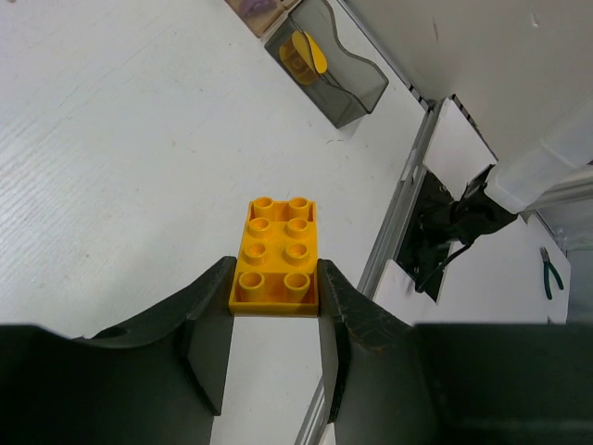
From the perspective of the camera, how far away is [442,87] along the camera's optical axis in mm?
730

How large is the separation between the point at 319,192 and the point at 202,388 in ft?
1.358

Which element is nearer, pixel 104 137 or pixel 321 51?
pixel 104 137

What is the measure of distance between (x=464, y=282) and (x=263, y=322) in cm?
41.8

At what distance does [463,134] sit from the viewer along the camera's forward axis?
0.738 meters

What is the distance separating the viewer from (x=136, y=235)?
1.143 ft

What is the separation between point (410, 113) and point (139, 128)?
477 mm

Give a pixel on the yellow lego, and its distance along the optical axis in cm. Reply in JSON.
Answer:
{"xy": [276, 254], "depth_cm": 14.8}

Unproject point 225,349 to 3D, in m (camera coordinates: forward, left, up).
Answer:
(0.126, 0.022, -0.043)

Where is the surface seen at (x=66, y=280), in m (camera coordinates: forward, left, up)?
(0.309, 0.191, -0.047)

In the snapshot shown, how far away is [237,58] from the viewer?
454 millimetres

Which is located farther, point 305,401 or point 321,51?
point 321,51

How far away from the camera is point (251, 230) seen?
15.5cm

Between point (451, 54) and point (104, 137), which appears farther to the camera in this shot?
point (451, 54)

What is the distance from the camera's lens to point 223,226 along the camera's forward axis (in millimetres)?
403

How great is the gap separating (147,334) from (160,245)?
0.996ft

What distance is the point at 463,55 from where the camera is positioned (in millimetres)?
662

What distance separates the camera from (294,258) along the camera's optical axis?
0.141m
